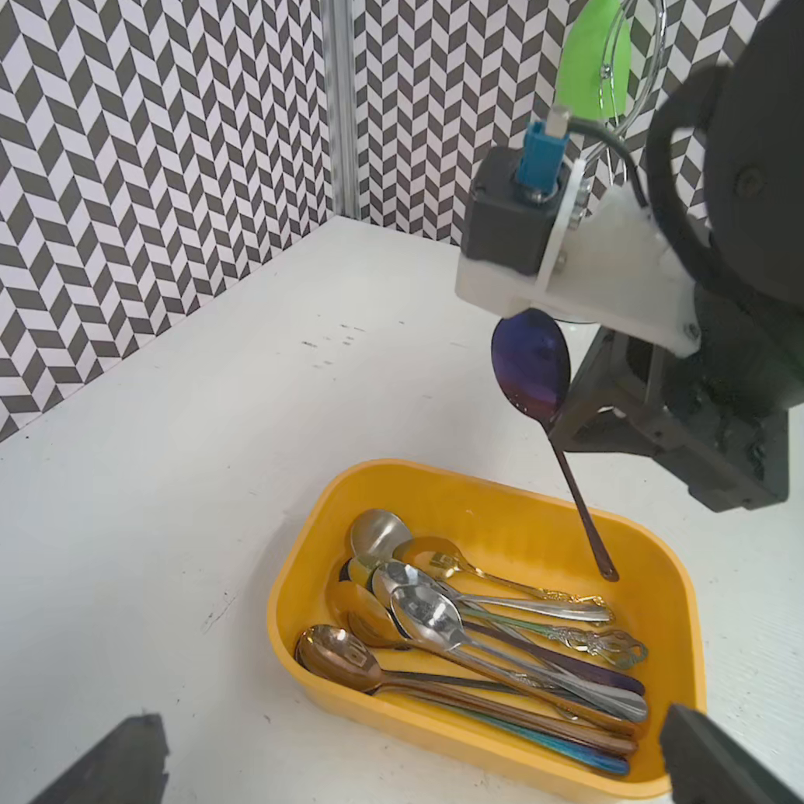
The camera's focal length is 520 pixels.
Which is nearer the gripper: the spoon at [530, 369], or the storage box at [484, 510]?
The spoon.
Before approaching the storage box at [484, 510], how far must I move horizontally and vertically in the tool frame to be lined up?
Right 0.079 m, then down 0.139 m.
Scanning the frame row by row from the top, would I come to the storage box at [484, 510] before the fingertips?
Yes.
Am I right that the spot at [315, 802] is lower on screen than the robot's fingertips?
Yes.
